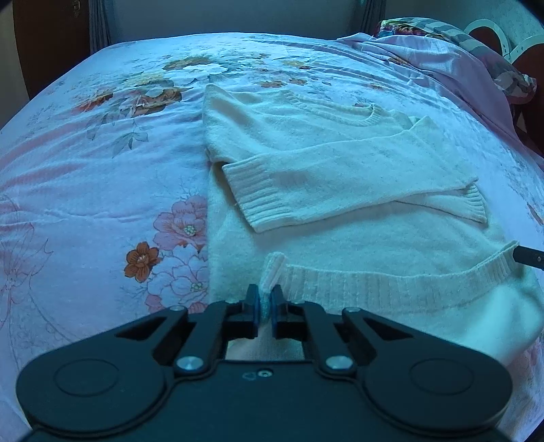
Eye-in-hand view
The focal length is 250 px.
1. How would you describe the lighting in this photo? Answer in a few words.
Soft and fairly even
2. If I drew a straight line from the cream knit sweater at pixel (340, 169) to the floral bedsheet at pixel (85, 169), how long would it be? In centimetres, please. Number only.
30.1
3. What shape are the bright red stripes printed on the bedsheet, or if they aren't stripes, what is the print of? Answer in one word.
Flowers
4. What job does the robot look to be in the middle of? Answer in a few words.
Folding a sweater
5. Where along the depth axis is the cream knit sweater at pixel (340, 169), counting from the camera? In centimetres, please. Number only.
24.8
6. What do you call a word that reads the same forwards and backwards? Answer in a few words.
A palindrome
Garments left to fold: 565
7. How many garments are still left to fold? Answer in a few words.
565 garments
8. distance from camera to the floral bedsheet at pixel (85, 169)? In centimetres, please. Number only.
24.9
